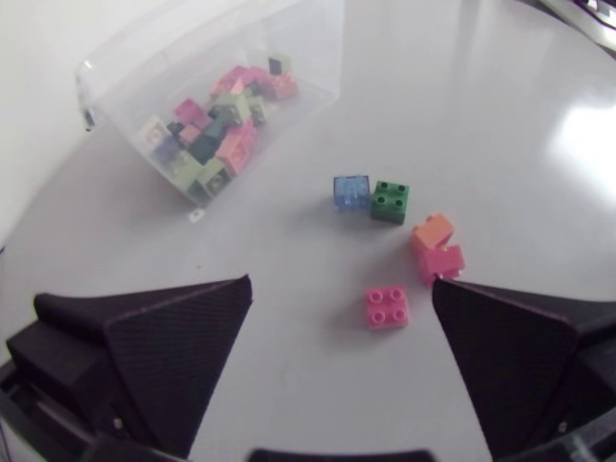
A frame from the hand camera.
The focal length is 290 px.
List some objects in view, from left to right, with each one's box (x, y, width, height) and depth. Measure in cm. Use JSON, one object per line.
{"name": "clear plastic bin", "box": [77, 0, 267, 205], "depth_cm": 19.6}
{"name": "green toy brick", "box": [169, 151, 34, 40], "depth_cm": 24.4}
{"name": "pink toy brick", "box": [175, 99, 32, 25], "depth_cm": 20.5}
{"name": "pink toy brick", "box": [178, 124, 23, 21], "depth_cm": 22.2}
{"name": "green toy brick", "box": [189, 136, 32, 30], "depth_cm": 24.7}
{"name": "green toy brick", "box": [196, 158, 34, 38], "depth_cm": 27.9}
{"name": "green toy brick", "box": [203, 118, 24, 23], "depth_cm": 24.4}
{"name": "pink toy brick", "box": [209, 65, 40, 33], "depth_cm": 22.1}
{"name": "green toy brick", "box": [214, 94, 38, 30], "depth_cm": 24.2}
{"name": "pink toy brick", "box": [216, 133, 34, 43], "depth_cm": 28.2}
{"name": "pink toy brick", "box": [228, 119, 29, 31], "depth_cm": 28.0}
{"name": "green toy brick", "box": [248, 96, 19, 30], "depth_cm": 26.6}
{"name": "green toy brick", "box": [268, 53, 23, 23], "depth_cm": 24.7}
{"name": "pink toy brick", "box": [271, 73, 27, 27], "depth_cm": 27.6}
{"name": "translucent blue toy brick", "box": [334, 176, 36, 36], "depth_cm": 25.5}
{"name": "pink toy brick", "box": [366, 286, 43, 43], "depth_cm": 21.2}
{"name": "green toy brick", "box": [371, 181, 38, 44], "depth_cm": 25.8}
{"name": "orange toy brick", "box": [411, 214, 43, 39], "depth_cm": 22.8}
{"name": "pink toy brick", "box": [417, 245, 49, 41], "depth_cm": 21.3}

